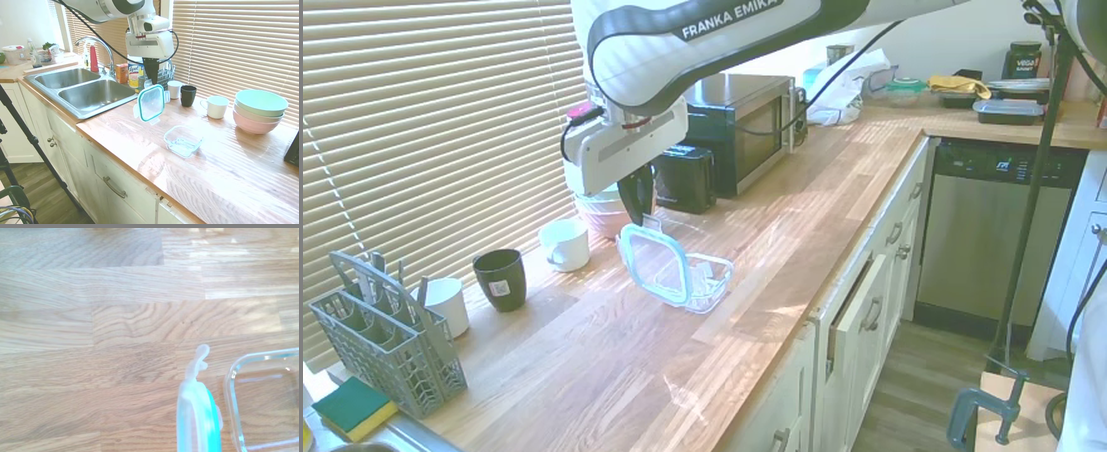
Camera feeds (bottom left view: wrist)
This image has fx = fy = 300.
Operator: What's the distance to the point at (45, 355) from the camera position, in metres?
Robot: 0.364 metres or so.
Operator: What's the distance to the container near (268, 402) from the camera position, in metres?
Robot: 0.388 metres or so.
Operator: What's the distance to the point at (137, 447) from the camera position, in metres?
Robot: 0.359 metres or so.
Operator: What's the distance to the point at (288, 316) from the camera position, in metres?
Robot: 0.415 metres or so.
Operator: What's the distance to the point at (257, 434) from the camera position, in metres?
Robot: 0.378 metres or so.
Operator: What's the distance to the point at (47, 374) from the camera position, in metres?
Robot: 0.361 metres or so.
